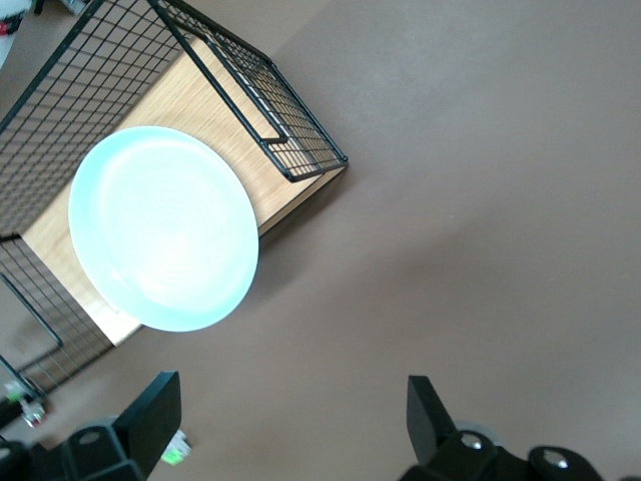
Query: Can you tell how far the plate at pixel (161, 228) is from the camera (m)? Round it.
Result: 0.36
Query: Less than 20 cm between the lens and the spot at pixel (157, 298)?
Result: no
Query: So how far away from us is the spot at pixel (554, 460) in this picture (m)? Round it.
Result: 0.09
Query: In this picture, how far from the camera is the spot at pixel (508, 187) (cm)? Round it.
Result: 45
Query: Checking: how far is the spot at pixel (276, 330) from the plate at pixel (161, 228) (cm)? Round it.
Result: 25
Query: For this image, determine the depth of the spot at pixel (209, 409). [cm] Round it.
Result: 62
